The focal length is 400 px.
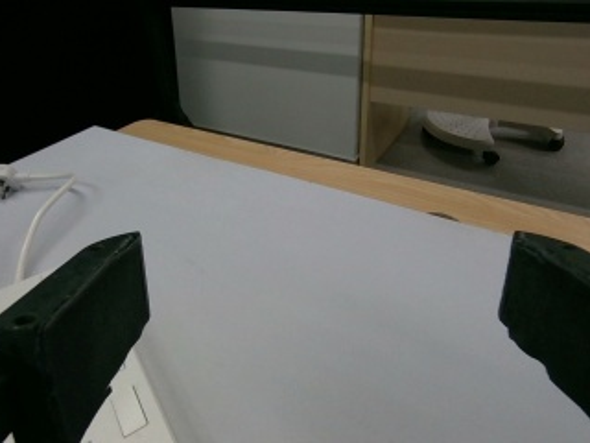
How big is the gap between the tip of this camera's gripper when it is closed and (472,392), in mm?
201

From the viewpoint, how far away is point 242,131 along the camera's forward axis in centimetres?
175.9

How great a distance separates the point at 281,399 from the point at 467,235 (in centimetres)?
23.3

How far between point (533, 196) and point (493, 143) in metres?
0.308

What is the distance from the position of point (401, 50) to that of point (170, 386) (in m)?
1.329

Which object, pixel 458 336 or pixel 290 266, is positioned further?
pixel 290 266

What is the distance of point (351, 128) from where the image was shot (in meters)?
1.531

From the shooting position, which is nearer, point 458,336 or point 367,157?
point 458,336

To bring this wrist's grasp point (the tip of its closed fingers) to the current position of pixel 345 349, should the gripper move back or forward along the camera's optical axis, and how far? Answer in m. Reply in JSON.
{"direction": "forward", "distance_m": 0.170}

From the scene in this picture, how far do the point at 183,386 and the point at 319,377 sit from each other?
0.091 metres

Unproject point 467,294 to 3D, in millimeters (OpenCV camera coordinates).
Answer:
(136, 58, 318)

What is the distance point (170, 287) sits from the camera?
34.2 cm

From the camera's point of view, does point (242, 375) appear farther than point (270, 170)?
No

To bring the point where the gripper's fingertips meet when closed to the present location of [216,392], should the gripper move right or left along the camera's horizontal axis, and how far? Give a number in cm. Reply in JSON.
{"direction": "left", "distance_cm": 5.8}

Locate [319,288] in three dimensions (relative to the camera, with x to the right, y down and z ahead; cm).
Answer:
(2.0, 5.5, 33.1)

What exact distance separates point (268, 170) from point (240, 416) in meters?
0.340

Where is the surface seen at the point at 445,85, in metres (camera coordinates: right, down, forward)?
(0.494, -0.446, 1.321)

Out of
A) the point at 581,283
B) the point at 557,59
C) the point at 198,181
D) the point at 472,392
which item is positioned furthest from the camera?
the point at 557,59

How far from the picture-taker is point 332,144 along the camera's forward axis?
5.253 ft

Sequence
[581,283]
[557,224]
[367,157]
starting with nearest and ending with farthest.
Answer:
[581,283] → [557,224] → [367,157]

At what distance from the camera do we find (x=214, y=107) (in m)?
1.753

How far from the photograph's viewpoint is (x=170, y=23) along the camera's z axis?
1385mm

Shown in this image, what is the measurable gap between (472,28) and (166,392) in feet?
4.296

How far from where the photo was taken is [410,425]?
23.7cm

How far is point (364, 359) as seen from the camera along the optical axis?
0.275 meters

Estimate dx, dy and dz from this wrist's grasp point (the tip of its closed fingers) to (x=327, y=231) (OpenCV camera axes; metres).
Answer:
(0.024, 0.003, 0.280)

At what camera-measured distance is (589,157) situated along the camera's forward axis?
1.665 meters
